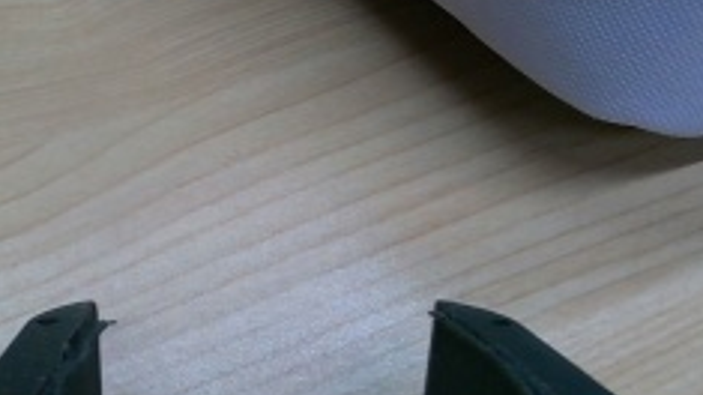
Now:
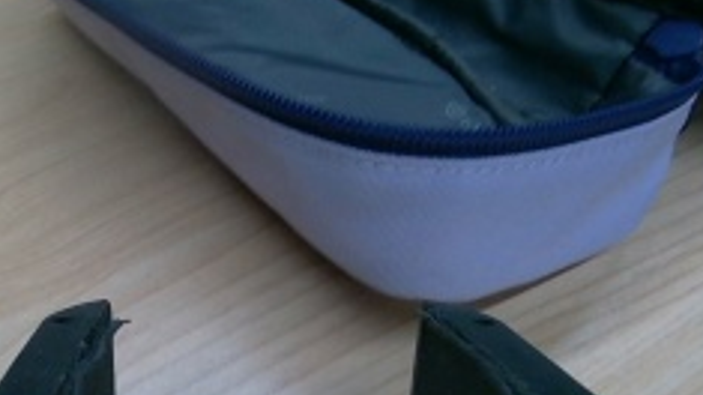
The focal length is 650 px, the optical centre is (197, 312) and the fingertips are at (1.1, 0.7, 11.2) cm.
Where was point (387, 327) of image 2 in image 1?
[571, 172]
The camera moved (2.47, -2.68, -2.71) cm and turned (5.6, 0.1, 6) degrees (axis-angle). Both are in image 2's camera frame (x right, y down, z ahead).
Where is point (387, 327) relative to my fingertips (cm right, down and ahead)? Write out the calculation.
Same point in image 1: (571, 172)
Lens distortion: small
Corrected for the turn = (571, 172) rotated by (-5.6, -0.1, -6) degrees = (549, 200)
Shift in x = 549 - 387 = 162 px
Pixels from centre = 549 - 197 = 352 px
Depth = (focal length · move right - pixels from centre · move ahead) / shift = (650 · 2.47 - 352 · (-2.71)) / 162 = (1605.5 - (-953.92)) / 162 = 2559.42 / 162 = 15.8 cm
Right of the camera = (x - centre x) · depth / focal length = (387 - 197) · 15.8 / 650 = 4.6 cm
Down from the camera = (y - centre y) · depth / focal length = (327 - 312) · 15.8 / 650 = 0.4 cm
From the fingertips = (right, down, depth) - fingertips = (4.6, 0.4, 15.8) - (1.1, 0.7, 11.2) = (3.5, -0.3, 4.6) cm
Would the fingertips close on that exact spot? no
